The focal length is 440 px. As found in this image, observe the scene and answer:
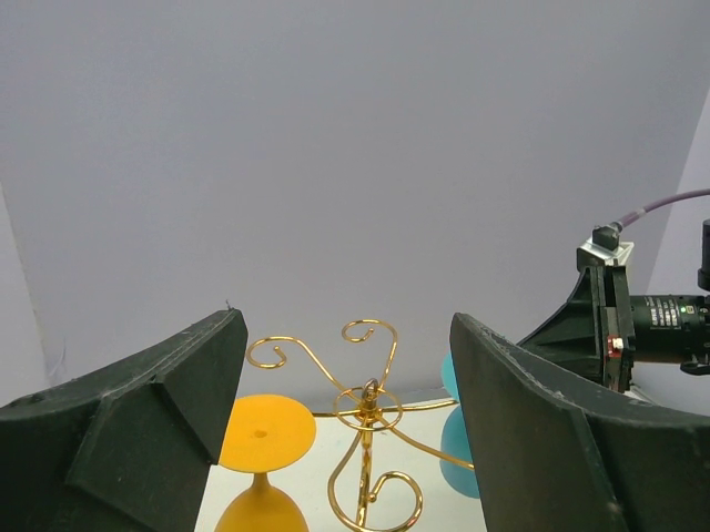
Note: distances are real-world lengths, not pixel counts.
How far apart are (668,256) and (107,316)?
3.606 feet

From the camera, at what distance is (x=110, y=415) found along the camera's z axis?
7.1 cm

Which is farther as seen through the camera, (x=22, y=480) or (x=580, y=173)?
(x=580, y=173)

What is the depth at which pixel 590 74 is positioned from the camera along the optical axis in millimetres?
747

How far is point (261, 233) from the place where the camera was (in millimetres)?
700

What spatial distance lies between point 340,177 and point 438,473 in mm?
505

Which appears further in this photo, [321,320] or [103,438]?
[321,320]

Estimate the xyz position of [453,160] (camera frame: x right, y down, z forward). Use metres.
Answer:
(0.159, -0.188, 0.738)

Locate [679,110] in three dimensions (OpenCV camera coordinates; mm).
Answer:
(613, -307, 823)

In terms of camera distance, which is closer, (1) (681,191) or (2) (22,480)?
(2) (22,480)

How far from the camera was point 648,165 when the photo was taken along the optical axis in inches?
33.53

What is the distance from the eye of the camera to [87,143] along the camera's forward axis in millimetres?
590

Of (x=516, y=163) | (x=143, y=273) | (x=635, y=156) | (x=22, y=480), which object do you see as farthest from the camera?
(x=635, y=156)

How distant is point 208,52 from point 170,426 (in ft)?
2.021

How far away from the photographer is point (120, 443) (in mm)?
74

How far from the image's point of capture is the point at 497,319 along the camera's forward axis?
35.25 inches

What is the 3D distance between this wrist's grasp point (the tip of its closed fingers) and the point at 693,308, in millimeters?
315

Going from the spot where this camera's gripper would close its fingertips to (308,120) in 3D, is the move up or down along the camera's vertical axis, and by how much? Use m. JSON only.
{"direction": "up", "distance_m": 0.242}

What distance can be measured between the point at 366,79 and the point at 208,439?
63.4 centimetres

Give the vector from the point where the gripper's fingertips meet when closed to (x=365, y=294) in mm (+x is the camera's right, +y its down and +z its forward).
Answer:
(15, 27, 642)

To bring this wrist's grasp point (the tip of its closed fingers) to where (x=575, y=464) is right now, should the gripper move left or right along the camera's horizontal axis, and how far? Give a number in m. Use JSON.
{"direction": "right", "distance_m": 0.036}

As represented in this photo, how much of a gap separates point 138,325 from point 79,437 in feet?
2.366

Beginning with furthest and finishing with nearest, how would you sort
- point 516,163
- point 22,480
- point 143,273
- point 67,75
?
point 516,163
point 143,273
point 67,75
point 22,480

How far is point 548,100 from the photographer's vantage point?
0.743 m

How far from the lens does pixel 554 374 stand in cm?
9.0

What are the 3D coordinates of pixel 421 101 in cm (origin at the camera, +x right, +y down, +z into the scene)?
(9.7, -26.8, 68.6)

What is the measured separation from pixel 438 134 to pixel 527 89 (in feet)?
0.569
